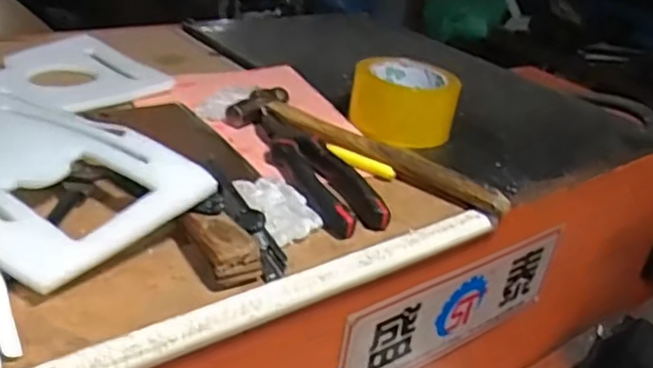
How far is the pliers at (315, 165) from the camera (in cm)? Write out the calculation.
Edges: (260, 111), (369, 229)
Physical size parallel to the image plane ≈ 13.4 cm
Apparent size = √((369 − 260)² + (229 − 111)²) = 161 px
Focal length ≈ 640 px
Distance from the camera = focal length × physical size ÷ apparent size = 640 × 13.4 ÷ 161 = 53.3 cm
